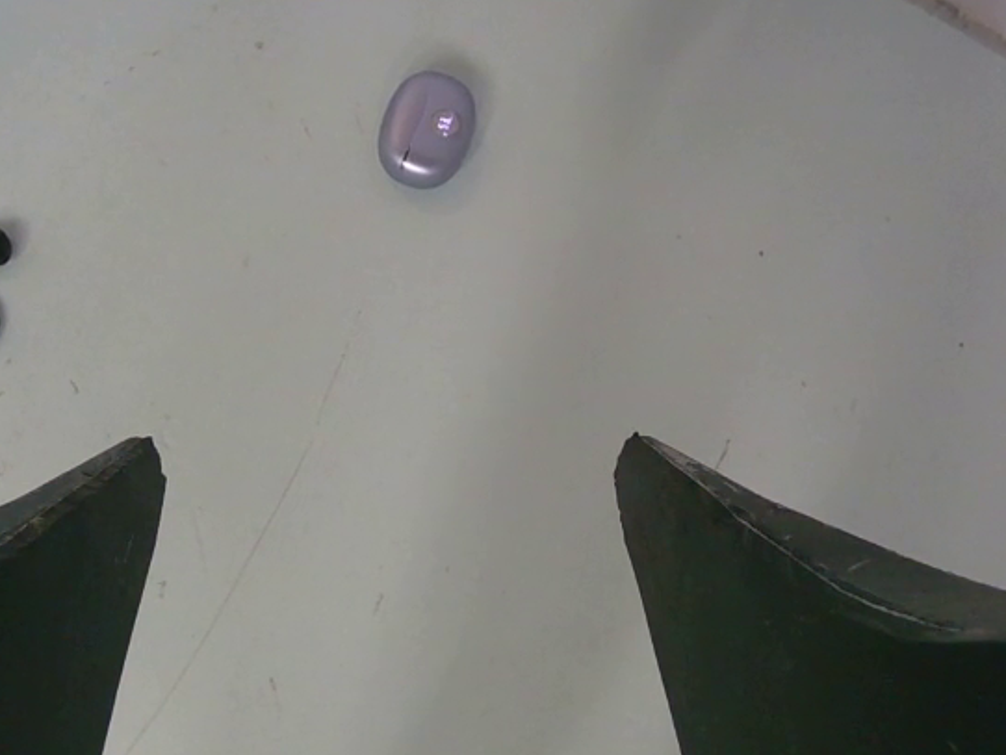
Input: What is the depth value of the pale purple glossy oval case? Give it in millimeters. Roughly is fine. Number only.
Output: 418
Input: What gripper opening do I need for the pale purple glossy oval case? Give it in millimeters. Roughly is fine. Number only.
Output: 46
